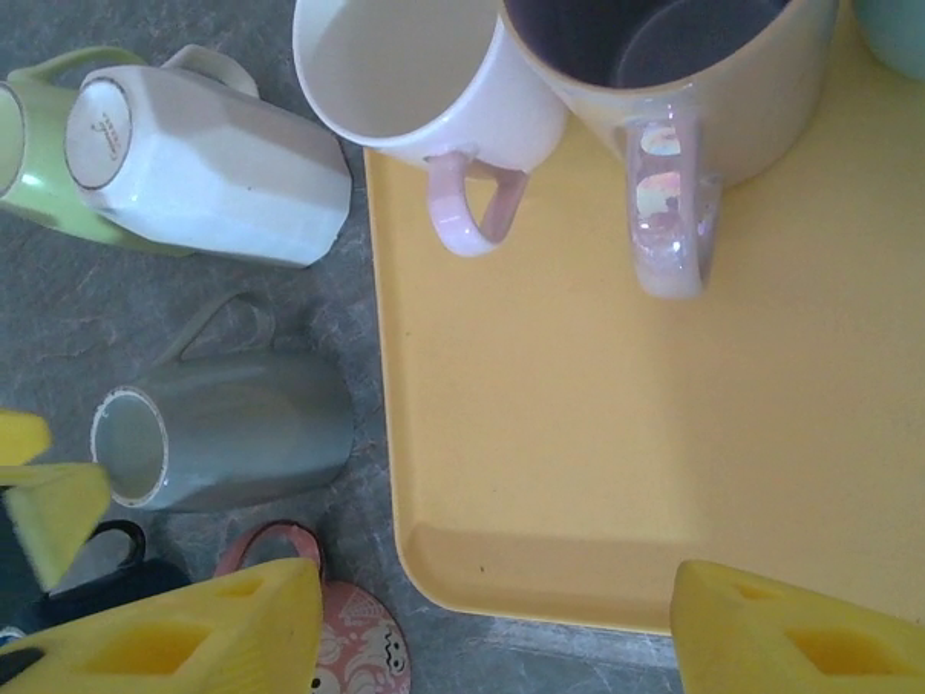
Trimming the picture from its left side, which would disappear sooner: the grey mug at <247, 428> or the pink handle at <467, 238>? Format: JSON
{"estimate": "the grey mug"}
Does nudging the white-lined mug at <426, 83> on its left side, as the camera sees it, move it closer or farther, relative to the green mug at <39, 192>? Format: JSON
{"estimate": "farther"}
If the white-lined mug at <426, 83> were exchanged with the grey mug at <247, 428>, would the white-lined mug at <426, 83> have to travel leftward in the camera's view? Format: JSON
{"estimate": "yes"}
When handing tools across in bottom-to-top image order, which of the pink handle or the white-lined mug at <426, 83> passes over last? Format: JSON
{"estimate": "the white-lined mug"}
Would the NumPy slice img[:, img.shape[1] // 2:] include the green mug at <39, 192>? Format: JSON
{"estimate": "no"}
